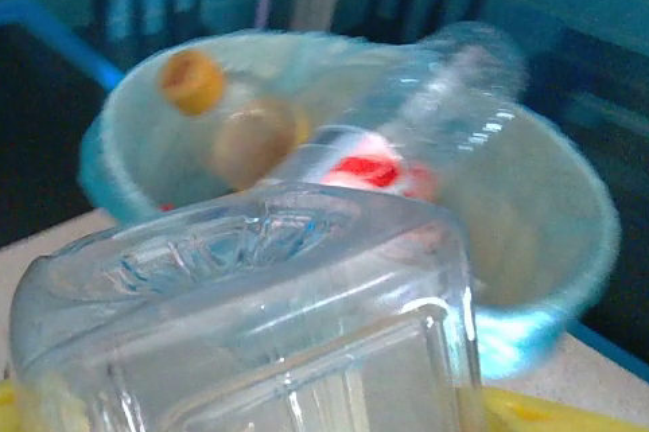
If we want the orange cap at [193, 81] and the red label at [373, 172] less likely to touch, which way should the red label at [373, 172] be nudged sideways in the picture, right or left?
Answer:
right
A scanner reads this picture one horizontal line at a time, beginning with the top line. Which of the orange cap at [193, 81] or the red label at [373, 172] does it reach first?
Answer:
the orange cap
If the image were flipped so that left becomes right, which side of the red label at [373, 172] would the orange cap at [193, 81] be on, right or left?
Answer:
right
